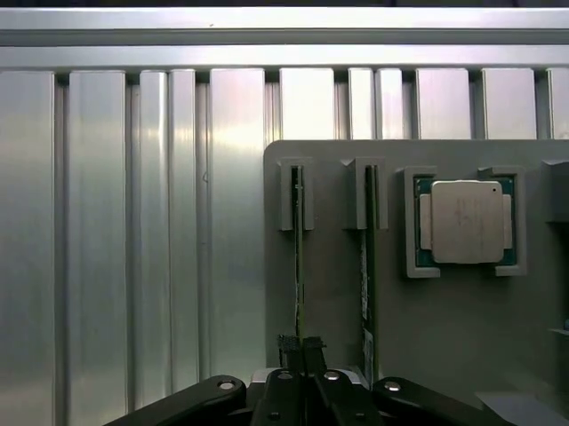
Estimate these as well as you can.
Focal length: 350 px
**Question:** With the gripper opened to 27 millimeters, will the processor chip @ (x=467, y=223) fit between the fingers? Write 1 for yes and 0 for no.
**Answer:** 0

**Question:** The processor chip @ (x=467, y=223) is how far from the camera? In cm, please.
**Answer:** approximately 17.8 centimeters

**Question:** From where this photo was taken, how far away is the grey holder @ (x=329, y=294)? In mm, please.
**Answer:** approximately 187 millimeters

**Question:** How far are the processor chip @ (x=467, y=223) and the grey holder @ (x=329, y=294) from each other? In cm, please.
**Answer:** approximately 8.0 centimeters

